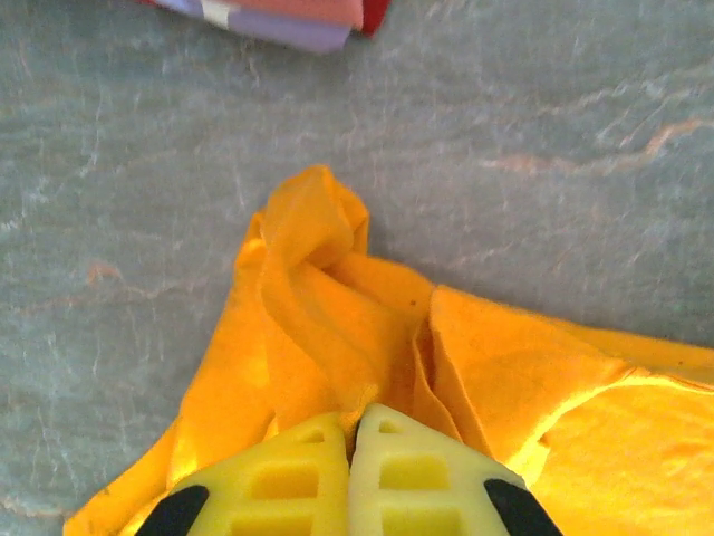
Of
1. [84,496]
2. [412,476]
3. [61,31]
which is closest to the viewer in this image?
[412,476]

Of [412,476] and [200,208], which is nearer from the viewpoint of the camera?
[412,476]

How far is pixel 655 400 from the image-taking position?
25.1 centimetres

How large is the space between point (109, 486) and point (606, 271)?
0.313 meters

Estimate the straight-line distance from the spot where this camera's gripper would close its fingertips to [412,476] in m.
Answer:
0.023

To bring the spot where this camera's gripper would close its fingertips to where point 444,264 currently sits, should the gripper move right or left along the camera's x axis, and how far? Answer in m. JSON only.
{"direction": "right", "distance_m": 0.051}

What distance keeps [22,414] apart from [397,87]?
0.281m

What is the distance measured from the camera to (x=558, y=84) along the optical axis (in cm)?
23.4

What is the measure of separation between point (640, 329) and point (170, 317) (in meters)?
0.270

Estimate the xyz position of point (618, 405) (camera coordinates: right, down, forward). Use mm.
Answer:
(155, 79, 252)

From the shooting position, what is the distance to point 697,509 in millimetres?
265

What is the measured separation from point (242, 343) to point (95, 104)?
0.148 metres

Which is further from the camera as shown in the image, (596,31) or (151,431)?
(151,431)

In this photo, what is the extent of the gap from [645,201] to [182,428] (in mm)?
283

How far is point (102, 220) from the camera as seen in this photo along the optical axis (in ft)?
0.779

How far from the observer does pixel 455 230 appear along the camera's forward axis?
0.243 meters

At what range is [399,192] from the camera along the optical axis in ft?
0.786

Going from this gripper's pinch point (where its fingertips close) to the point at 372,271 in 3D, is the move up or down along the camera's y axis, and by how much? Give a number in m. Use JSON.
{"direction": "up", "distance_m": 0.033}

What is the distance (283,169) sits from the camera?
0.236 meters

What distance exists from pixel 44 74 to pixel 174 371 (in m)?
0.172

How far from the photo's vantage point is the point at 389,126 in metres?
0.235

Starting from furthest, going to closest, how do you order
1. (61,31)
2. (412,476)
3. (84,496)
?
(84,496) > (61,31) > (412,476)

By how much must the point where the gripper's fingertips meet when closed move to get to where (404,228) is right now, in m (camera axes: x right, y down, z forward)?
(0.028, -0.057, 0.148)

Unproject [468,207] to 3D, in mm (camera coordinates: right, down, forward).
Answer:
(64, -34, 241)

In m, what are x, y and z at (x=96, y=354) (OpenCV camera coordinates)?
(-0.145, 0.048, 0.247)

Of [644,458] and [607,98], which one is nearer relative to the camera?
[607,98]

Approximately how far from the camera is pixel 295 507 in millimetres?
61
